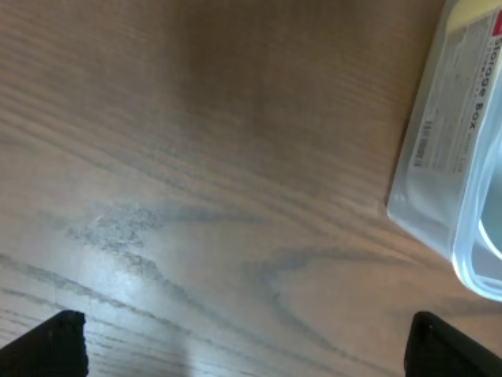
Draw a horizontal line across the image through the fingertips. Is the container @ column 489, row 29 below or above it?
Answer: Above.
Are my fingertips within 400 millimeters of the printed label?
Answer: Yes.
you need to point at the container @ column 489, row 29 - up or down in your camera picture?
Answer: Up.
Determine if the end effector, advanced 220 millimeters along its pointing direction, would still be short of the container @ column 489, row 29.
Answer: No.
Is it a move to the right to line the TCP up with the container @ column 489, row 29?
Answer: Yes.
